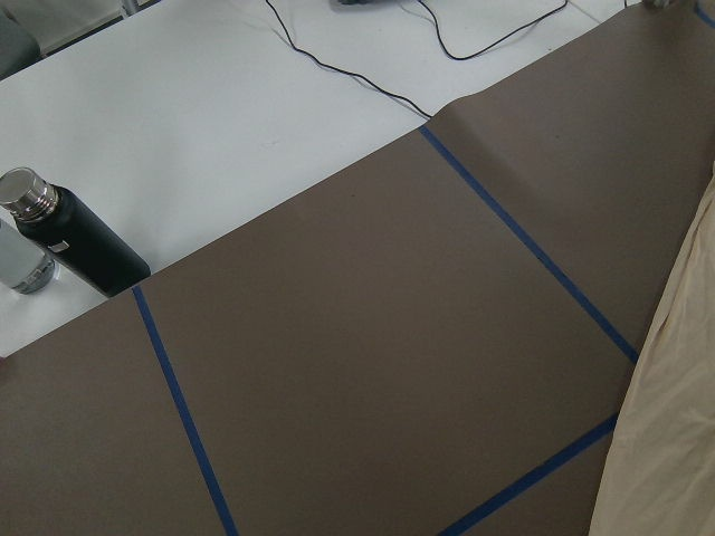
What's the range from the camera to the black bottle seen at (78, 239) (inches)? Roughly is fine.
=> Roughly 23 in.
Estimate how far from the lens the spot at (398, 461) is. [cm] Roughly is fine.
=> Looks like 48 cm.
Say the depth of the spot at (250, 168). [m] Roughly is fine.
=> 0.81 m, roughly.
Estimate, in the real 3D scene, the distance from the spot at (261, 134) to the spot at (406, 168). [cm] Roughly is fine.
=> Around 31 cm, point to point.
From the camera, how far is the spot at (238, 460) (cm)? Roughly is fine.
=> 50 cm from the camera.
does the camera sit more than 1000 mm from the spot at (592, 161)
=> No.
